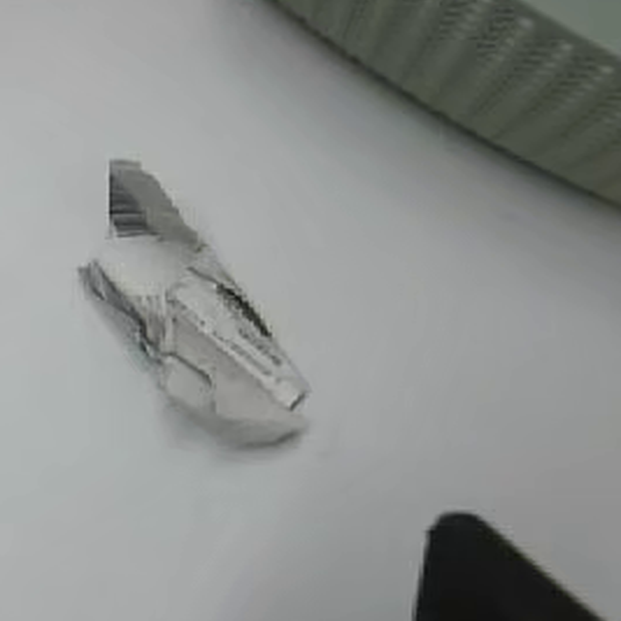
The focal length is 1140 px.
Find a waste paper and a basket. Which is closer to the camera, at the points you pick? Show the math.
Waste paper: at (194, 331), depth ~ 33.7 cm
Basket: at (552, 52), depth ~ 28.1 cm
Compare the depths: 28.1 < 33.7
Closer to the camera: basket
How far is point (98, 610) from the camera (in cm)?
32.4
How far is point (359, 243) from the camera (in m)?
0.350
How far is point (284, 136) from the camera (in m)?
0.354
